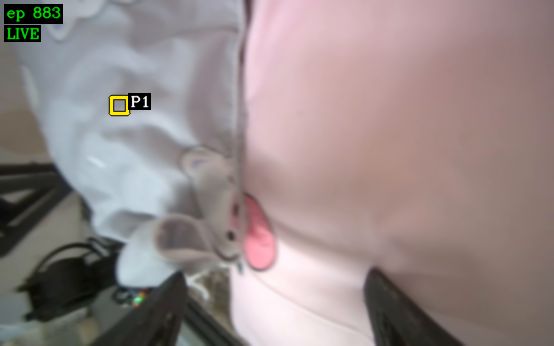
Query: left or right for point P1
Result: Aligning the TCP with point P1 requires a shift to the left.
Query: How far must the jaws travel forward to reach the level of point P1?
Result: Point P1 lies ahead of the gripper tips, along the gripper axis, by 1.8 inches.
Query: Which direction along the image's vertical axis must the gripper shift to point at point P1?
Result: Pointing the TCP at point P1 means moving it in the image up.
